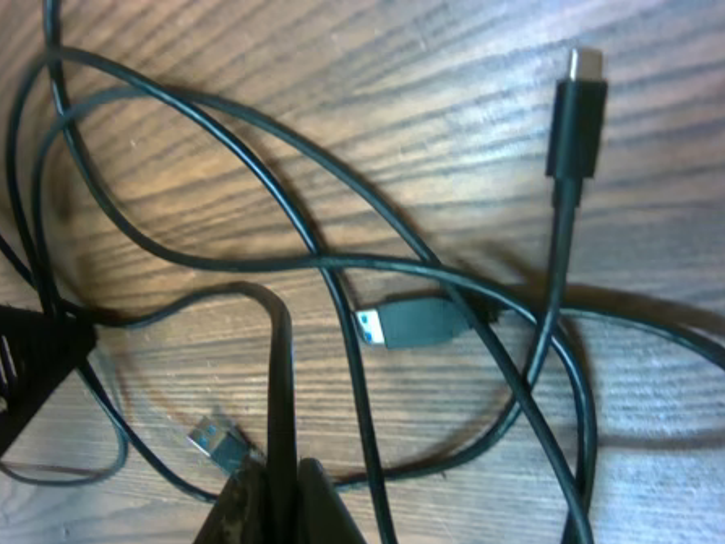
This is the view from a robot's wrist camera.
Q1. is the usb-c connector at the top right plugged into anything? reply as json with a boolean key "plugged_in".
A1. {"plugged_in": false}

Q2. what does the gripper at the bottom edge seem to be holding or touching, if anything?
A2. seemingly a black cable

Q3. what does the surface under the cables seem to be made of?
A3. it looks like wood, or something with a wood-grain finish.

